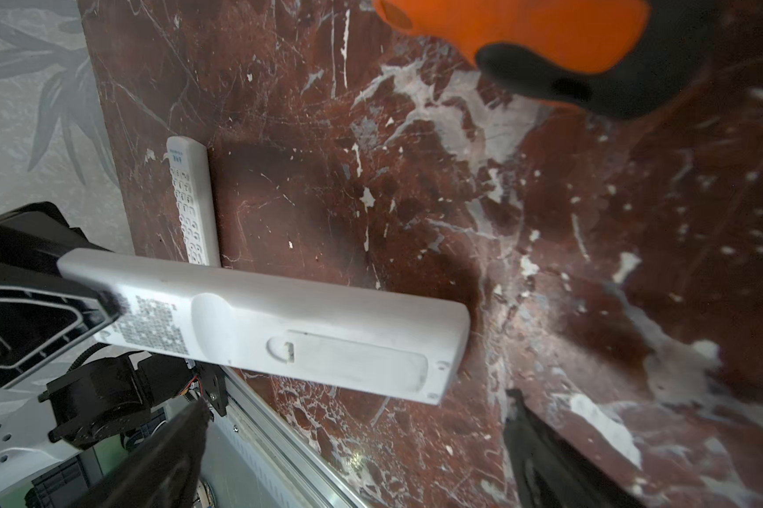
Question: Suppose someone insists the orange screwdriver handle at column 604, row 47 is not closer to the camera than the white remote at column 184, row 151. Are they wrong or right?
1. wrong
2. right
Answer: 1.

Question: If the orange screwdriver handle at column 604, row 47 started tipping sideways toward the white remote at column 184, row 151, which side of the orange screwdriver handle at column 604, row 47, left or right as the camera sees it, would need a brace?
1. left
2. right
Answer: 1.

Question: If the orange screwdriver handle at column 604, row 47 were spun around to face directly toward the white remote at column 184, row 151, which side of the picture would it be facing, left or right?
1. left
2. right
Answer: 1.

